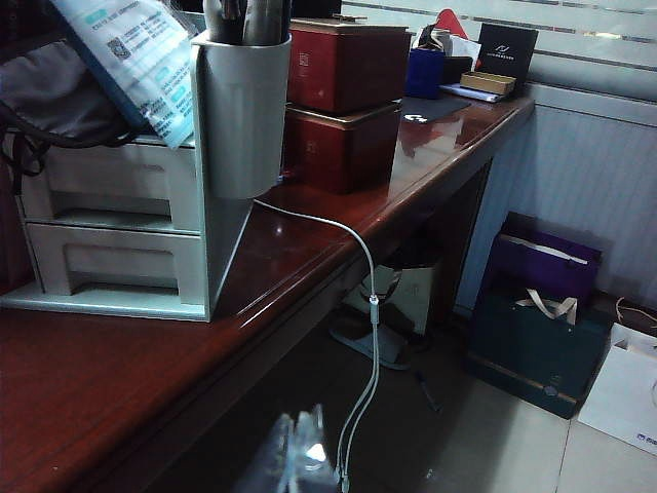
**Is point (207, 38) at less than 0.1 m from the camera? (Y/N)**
N

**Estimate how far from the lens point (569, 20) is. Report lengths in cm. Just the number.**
115.0

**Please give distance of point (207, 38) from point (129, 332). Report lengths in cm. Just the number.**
19.9

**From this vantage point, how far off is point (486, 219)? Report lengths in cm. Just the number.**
135.3

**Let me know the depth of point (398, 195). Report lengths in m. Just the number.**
0.581

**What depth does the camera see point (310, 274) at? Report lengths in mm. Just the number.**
411

